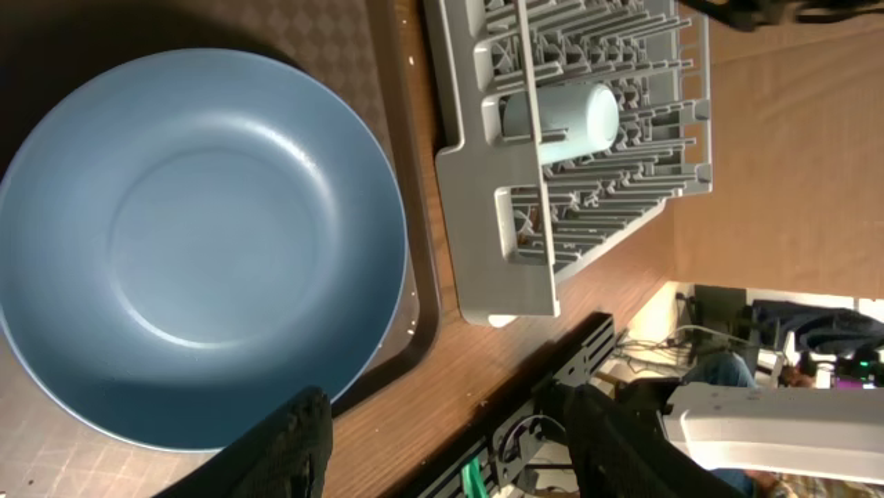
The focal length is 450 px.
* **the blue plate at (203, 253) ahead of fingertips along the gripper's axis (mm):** 158
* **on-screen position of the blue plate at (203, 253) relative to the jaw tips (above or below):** above
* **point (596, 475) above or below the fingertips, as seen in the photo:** below
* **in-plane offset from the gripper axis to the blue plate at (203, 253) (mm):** left by 138, down by 43
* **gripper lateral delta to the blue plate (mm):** left by 138
